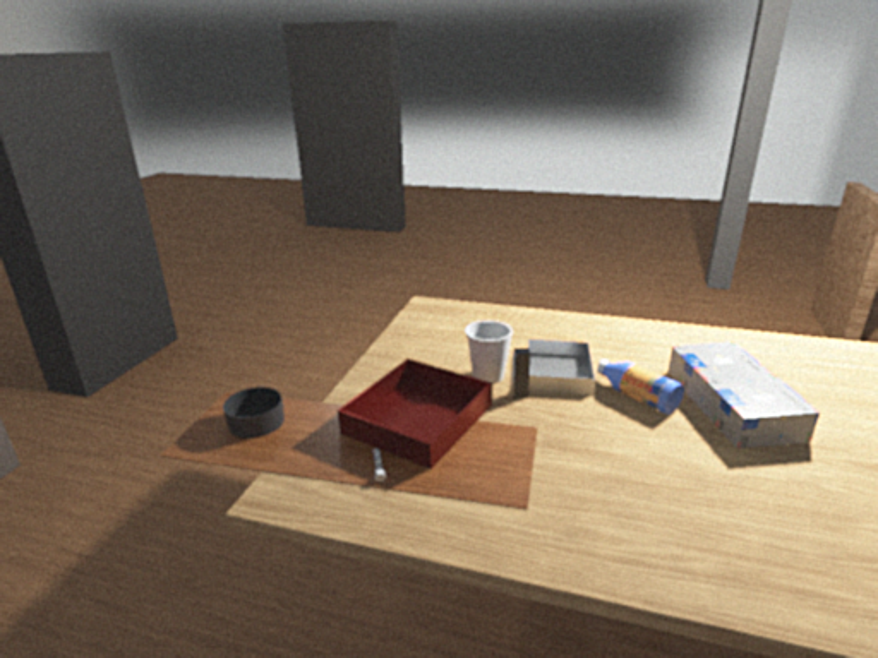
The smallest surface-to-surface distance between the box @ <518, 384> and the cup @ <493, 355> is 3 cm.
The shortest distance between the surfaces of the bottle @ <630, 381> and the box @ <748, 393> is 3 cm.
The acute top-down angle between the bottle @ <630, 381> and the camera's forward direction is 39°.
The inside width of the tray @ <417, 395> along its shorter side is 18 cm.
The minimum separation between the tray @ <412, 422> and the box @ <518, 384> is 5 cm.
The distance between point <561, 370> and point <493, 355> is 17 cm.
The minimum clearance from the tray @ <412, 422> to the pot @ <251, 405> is 11 cm.
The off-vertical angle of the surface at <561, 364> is 89°.
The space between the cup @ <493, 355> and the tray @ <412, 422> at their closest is 5 cm.
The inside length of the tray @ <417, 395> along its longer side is 20 cm.
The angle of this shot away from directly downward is 64°.
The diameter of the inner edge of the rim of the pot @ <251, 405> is 10 cm.
